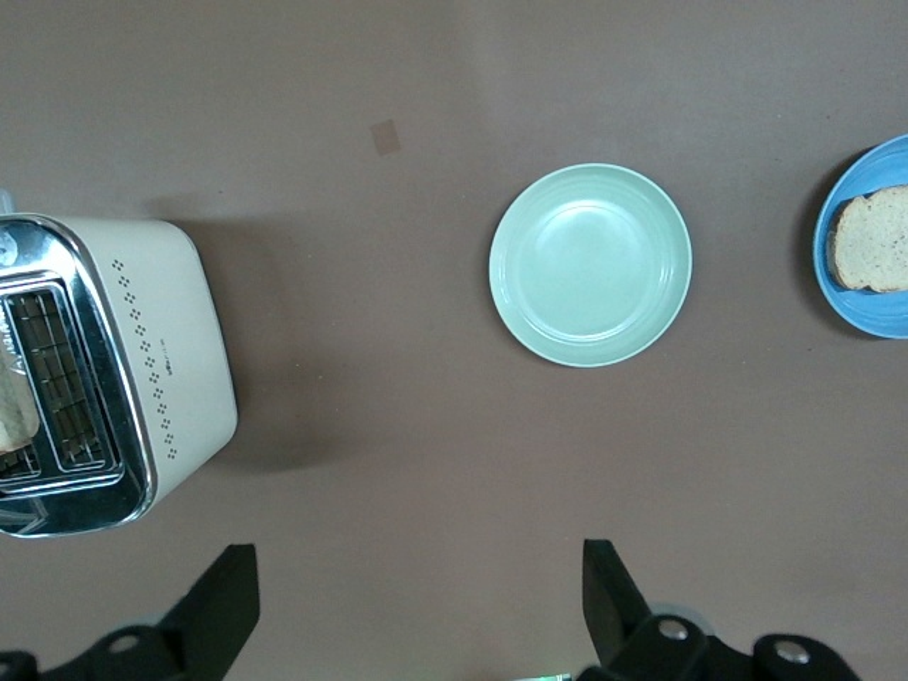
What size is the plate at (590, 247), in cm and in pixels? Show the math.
Actual size ≈ 19.9 cm
Edges: (517, 338), (663, 192)
Size in the image = sqrt((663 - 517)^2 + (338 - 192)^2) = 206 px
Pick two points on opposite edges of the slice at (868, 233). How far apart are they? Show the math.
Actual size ≈ 8.8 cm
Edges: (868, 196), (868, 287)
Size in the image = 287 - 196 = 91 px
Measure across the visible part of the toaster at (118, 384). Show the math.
Actual size ≈ 24.8 cm
Edges: (118, 220), (118, 524)
Size in the image = 524 - 220 = 304 px
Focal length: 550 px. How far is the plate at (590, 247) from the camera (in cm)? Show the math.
Distance from the camera = focal length * actual size / size in the image = 550 * 19.9 / 206 = 53.1 cm
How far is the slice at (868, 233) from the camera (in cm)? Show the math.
Distance from the camera = focal length * actual size / size in the image = 550 * 8.8 / 91 = 53.2 cm
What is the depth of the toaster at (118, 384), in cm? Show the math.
Distance from the camera = focal length * actual size / size in the image = 550 * 24.8 / 304 = 44.9 cm
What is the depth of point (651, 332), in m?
0.56
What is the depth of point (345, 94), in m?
0.53
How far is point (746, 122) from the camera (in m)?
0.53
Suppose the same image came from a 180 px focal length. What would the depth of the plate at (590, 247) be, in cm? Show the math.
Distance from the camera = focal length * actual size / size in the image = 180 * 19.9 / 206 = 17.4 cm
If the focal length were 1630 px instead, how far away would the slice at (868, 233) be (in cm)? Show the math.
Distance from the camera = focal length * actual size / size in the image = 1630 * 8.8 / 91 = 157.6 cm
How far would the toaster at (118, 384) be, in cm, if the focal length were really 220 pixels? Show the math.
Distance from the camera = focal length * actual size / size in the image = 220 * 24.8 / 304 = 17.9 cm
